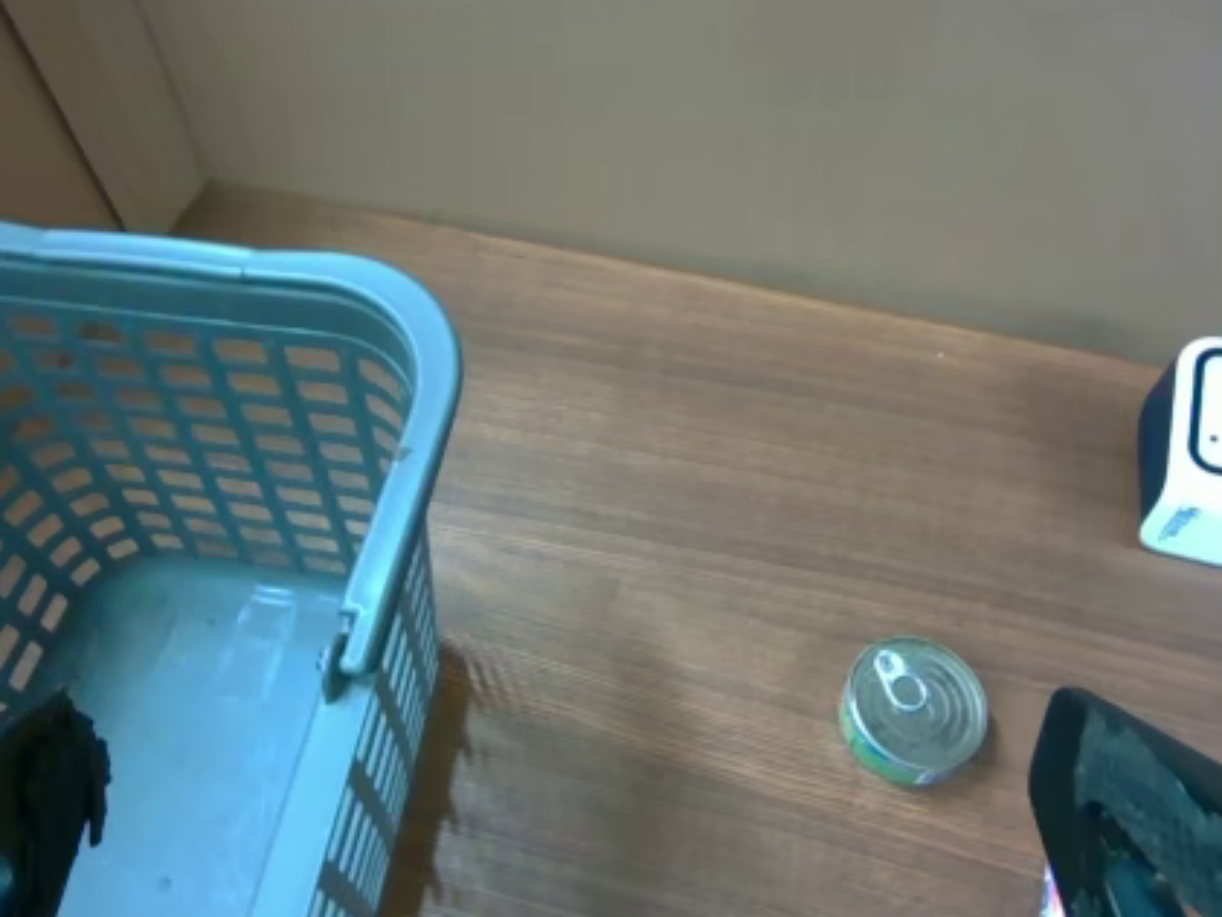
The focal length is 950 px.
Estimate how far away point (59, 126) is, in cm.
69.9
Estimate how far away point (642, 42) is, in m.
0.635
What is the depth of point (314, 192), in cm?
85.7
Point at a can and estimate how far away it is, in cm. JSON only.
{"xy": [915, 706], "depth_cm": 51.9}
